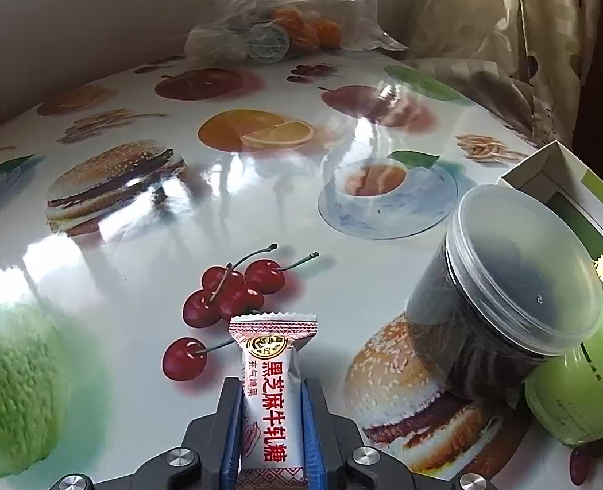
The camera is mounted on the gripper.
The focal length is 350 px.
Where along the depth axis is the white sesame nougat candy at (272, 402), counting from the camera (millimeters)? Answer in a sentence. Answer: Relative to the camera, the white sesame nougat candy at (272, 402) sits at a depth of 102 mm.
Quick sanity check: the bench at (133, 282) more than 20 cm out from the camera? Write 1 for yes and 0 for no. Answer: 0
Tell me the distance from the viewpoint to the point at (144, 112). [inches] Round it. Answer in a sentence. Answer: Measured from the camera, the point at (144, 112) is 10 in away.
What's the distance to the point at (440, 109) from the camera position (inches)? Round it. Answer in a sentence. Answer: Relative to the camera, the point at (440, 109) sits at a depth of 12 in.
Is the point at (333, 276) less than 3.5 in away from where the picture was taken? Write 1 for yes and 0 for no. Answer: 0
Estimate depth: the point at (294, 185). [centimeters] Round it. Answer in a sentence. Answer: The distance from the camera to the point at (294, 185) is 20 cm.
